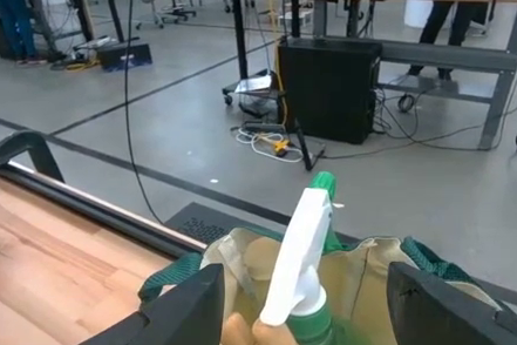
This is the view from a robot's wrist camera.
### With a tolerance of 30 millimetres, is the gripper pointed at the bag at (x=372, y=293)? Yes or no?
No.

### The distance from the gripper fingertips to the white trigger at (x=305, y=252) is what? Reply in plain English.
Distance from the fingertips to the white trigger at (x=305, y=252): 82 millimetres.

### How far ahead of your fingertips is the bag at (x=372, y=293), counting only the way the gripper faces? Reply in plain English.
Moving straight along its axis, the tool tip reaches the level of the bag at (x=372, y=293) after 90 millimetres.

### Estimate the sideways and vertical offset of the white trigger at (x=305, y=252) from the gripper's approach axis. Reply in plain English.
To center the white trigger at (x=305, y=252) on the tool axis, the gripper moves 6 millimetres to the right and 29 millimetres down.

